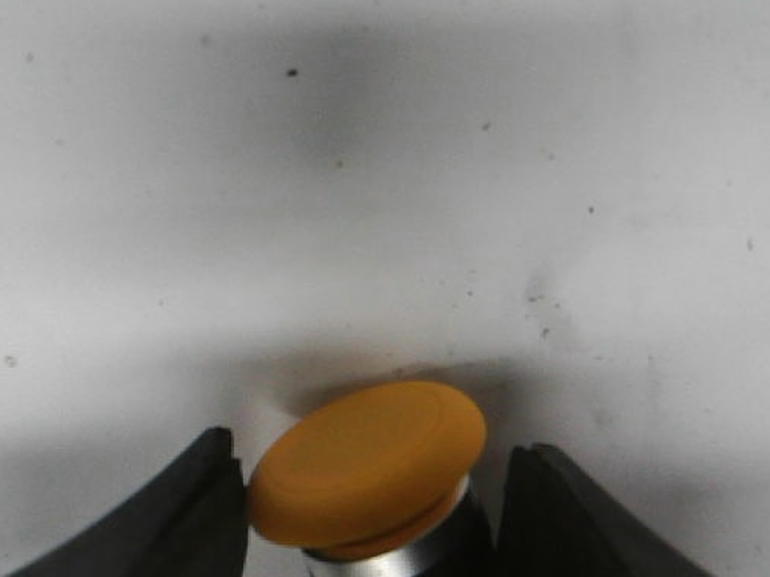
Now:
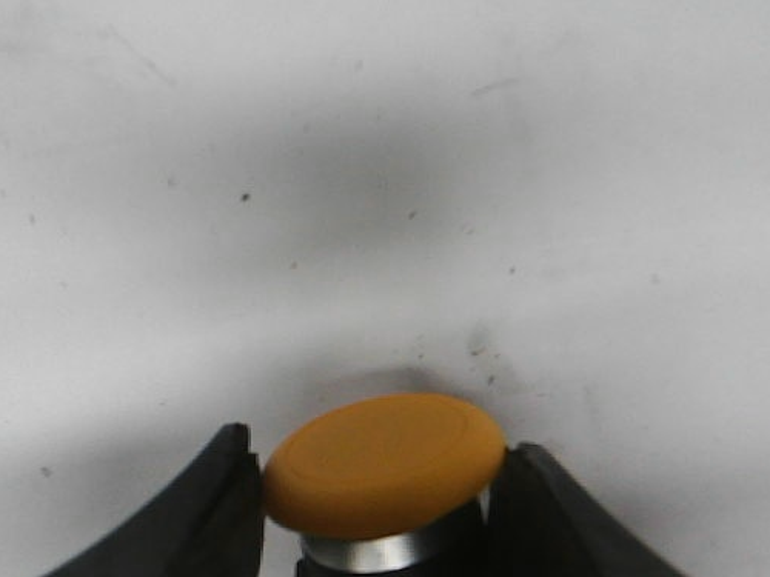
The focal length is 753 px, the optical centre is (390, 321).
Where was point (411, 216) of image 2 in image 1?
[485, 127]
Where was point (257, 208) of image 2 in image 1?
[304, 89]
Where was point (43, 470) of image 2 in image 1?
[14, 366]
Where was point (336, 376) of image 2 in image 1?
[369, 304]
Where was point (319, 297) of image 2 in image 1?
[362, 209]
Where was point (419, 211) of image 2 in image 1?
[495, 123]
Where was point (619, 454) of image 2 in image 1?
[674, 437]
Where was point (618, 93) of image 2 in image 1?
[752, 13]
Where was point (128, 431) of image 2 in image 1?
[119, 335]
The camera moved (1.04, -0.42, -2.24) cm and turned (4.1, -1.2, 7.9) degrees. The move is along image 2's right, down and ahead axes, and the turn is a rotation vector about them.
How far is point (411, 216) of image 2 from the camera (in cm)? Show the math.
Same point in image 1: (485, 127)
Lens distortion: small
Without the rotation = (485, 127) rotated by (-4.1, 1.2, -7.9) degrees = (476, 171)
Shift in x = 476 - 411 = 65 px
Pixels from centre = 476 - 390 = 86 px
Depth = (focal length · move right - pixels from centre · move ahead) / shift = (753 · 1.04 - 86 · (-2.24)) / 65 = (783.12 - (-192.64)) / 65 = 975.76 / 65 = 15.0 cm
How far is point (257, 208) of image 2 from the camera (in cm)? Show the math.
Same point in image 1: (304, 89)
Lens distortion: small
Without the rotation = (304, 89) rotated by (-4.1, 1.2, -7.9) degrees = (295, 160)
Shift in y = 160 - 208 = -48 px
Pixels from centre = 160 - 321 = -161 px
Depth = (focal length · move down - pixels from centre · move ahead) / shift = (753 · (-0.42) - (-161) · (-2.24)) / (-48) = (-316.26 - 360.64) / (-48) = -676.9 / (-48) = 14.1 cm
